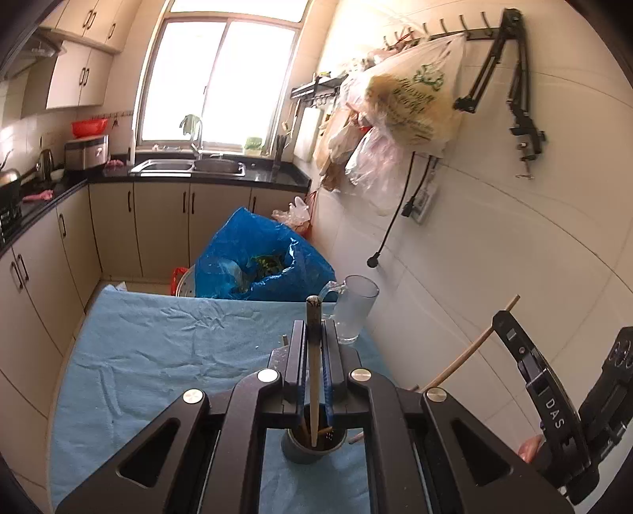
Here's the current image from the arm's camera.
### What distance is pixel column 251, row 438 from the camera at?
5.2 centimeters.

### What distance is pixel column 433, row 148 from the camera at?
46.4 centimeters.

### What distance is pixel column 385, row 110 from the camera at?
43.4 centimeters.

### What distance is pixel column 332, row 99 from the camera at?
110.8 centimeters.

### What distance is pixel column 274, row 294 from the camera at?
66.4 centimeters.

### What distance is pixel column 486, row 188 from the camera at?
39.9 centimeters.

